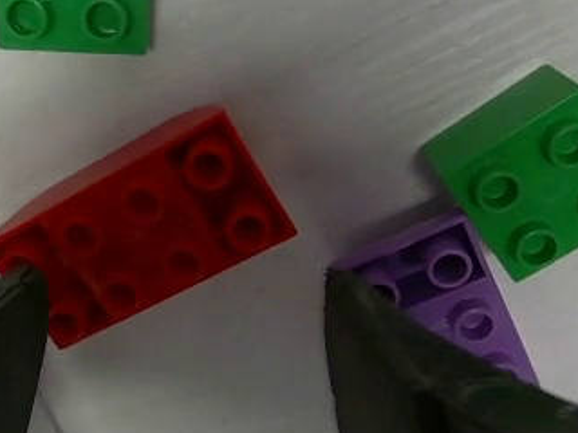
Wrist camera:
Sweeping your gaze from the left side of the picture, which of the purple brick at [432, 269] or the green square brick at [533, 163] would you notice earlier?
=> the purple brick
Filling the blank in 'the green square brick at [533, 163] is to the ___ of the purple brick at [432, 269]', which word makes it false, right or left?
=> left
